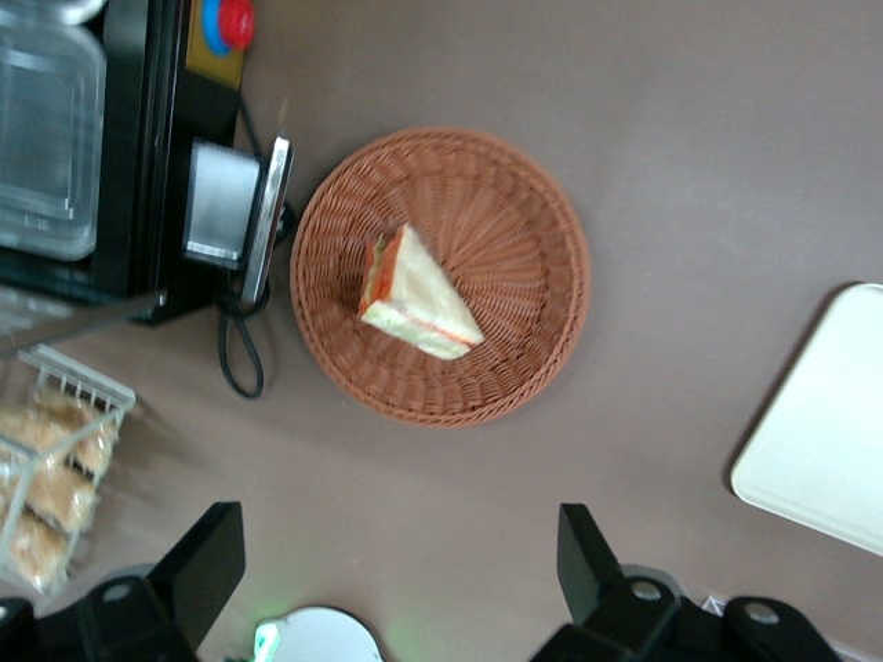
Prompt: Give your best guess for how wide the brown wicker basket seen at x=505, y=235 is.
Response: 11.3 inches

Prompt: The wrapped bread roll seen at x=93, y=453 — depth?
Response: 24.2 inches

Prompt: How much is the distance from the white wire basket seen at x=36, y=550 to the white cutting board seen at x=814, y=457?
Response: 34.6 inches

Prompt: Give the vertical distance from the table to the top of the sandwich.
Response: 5.3 inches

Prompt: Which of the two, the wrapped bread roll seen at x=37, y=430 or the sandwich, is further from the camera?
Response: the wrapped bread roll

